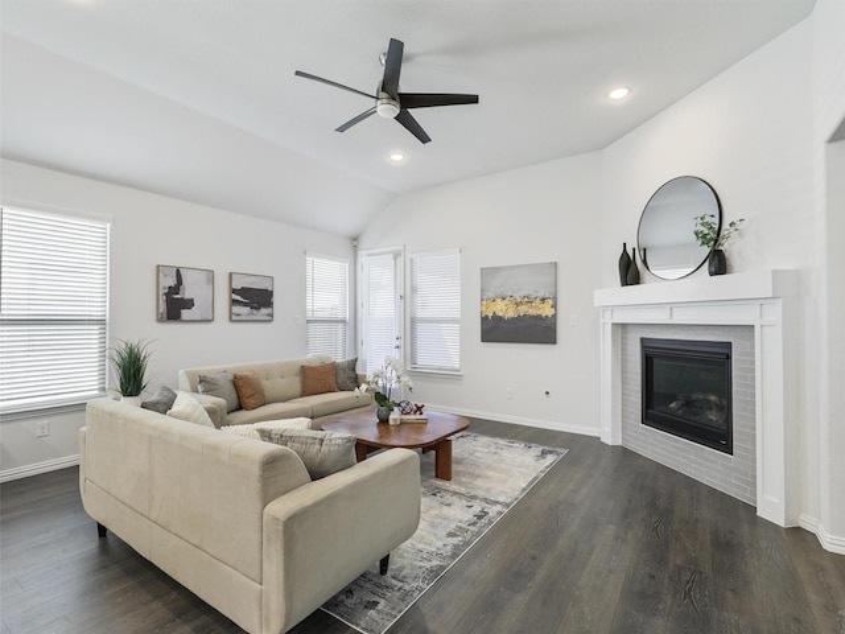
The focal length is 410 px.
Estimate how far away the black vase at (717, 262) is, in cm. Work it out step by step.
Endpoints: (717, 248), (717, 275)
True size ≈ 21.0 cm
Size in the image = 275 - 248 = 27 px
Distance from the camera = focal length · true size / size in the image = 410 · 21.0 / 27 = 318.9 cm
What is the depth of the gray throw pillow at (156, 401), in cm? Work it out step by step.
Endpoints: (147, 409), (172, 389)
True size ≈ 19.8 cm
Size in the image = √((172 - 147)² + (409 - 389)²) = 32 px
Distance from the camera = focal length · true size / size in the image = 410 · 19.8 / 32 = 253.7 cm
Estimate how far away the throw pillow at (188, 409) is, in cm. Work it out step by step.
Endpoints: (167, 411), (215, 427)
True size ≈ 28.3 cm
Size in the image = √((215 - 167)² + (427 - 411)²) = 51 px
Distance from the camera = focal length · true size / size in the image = 410 · 28.3 / 51 = 227.5 cm
